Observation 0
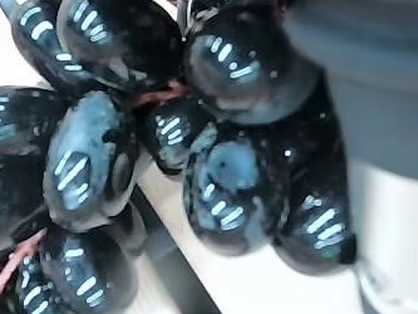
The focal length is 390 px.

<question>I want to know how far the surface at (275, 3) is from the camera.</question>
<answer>75 mm</answer>
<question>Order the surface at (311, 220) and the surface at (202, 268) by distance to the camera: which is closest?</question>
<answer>the surface at (311, 220)</answer>
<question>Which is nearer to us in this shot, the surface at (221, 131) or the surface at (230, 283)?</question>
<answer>the surface at (221, 131)</answer>
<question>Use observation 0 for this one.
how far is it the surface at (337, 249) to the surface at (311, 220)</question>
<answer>7 mm</answer>
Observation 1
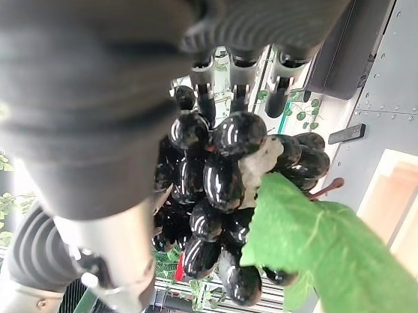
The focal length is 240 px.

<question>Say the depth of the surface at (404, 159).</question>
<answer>276 mm</answer>
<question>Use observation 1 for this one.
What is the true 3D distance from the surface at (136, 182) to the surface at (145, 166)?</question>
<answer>5 mm</answer>
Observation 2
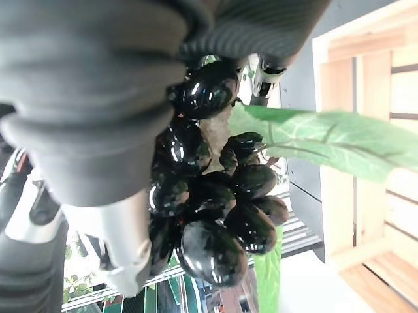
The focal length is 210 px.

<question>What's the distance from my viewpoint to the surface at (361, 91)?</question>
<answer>329 mm</answer>
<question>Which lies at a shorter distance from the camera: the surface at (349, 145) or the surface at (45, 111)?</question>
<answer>the surface at (45, 111)</answer>
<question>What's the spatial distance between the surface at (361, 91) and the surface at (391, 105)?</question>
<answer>70 mm</answer>
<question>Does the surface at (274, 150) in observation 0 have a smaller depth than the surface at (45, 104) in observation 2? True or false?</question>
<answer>false</answer>
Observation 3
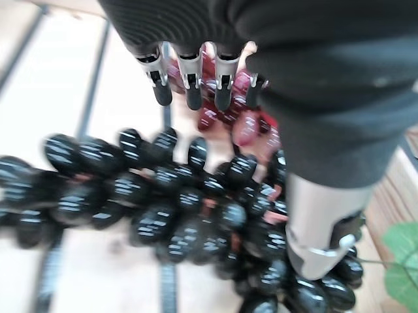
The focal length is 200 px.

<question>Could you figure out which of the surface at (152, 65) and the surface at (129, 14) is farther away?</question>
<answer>the surface at (152, 65)</answer>
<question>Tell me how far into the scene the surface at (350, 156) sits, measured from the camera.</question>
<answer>57 mm</answer>
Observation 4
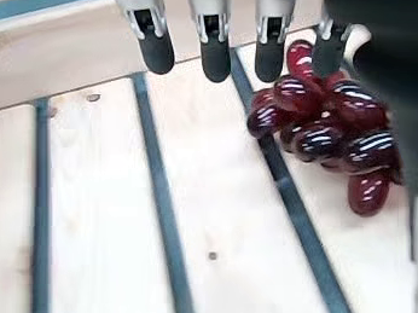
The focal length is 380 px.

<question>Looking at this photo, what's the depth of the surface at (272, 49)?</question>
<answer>181 mm</answer>
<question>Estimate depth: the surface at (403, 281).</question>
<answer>183 mm</answer>
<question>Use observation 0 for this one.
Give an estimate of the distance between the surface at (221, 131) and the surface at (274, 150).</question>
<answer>12 mm</answer>
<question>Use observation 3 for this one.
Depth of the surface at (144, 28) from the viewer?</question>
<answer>74 mm</answer>
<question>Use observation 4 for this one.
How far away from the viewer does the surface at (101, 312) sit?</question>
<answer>209 mm</answer>
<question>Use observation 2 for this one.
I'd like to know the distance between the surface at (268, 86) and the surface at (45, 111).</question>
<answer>121 mm</answer>
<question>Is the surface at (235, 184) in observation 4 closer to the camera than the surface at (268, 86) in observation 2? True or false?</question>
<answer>false</answer>
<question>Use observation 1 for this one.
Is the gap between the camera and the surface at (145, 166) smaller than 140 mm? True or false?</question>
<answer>true</answer>
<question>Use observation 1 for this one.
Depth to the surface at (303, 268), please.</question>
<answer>108 mm</answer>
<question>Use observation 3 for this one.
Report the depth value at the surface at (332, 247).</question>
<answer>84 mm</answer>
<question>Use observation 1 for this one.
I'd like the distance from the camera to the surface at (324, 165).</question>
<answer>142 mm</answer>
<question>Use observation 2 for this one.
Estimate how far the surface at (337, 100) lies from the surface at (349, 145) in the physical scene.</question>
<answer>251 mm</answer>
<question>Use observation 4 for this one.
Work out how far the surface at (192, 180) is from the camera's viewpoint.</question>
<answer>248 mm</answer>
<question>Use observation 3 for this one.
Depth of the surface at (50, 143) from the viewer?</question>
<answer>148 mm</answer>
